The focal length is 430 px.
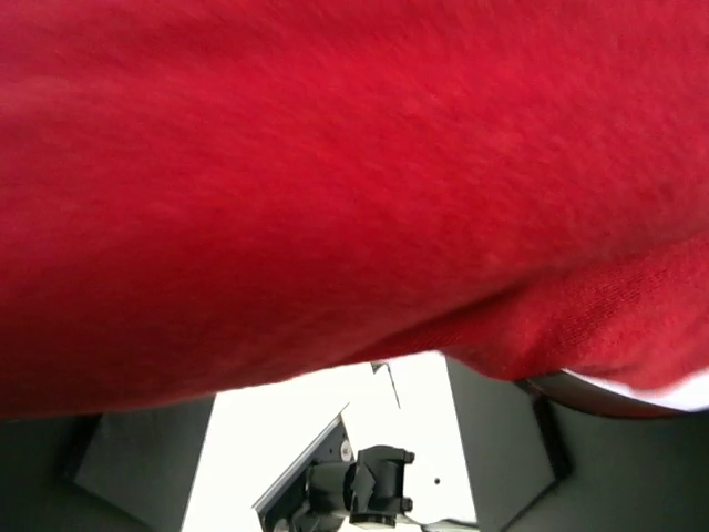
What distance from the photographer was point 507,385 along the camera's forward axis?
0.086 m

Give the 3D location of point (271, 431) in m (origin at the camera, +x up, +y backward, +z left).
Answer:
(-0.187, -0.508, 0.092)

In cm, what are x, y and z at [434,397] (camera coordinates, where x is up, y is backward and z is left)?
(-22.8, -79.5, -15.6)

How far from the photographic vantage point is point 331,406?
62.9 cm

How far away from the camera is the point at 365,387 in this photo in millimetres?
722

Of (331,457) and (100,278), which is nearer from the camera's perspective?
(100,278)

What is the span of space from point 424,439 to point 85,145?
84.9 centimetres

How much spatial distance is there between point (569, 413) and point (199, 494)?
0.428 meters

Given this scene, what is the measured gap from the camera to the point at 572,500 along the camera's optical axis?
63 mm

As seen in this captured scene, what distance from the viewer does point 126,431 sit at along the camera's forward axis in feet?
0.257

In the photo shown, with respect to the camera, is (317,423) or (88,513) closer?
(88,513)

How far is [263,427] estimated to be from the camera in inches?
19.64

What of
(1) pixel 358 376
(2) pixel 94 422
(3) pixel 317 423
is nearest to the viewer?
(2) pixel 94 422

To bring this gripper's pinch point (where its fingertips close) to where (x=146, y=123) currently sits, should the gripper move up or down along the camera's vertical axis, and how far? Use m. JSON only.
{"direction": "up", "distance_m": 0.034}

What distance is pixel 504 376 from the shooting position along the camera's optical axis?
83 mm

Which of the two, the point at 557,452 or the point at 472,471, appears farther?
the point at 472,471

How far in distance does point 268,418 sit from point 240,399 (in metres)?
0.051

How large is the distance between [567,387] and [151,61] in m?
0.085

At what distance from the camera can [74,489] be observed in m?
0.065

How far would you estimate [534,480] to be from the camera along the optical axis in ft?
0.230

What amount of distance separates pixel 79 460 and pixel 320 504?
0.517 meters

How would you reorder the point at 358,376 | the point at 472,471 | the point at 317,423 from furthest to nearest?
the point at 358,376, the point at 317,423, the point at 472,471

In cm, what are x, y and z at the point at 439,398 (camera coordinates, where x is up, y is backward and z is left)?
(-22.9, -79.1, -16.4)

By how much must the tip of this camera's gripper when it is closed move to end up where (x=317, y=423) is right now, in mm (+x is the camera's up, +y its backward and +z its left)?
(-189, -440, 39)

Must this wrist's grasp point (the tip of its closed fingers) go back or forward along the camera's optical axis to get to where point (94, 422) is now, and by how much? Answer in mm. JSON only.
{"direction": "back", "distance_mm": 80}

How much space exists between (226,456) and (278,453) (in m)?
0.083

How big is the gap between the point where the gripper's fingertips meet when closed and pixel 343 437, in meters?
0.526
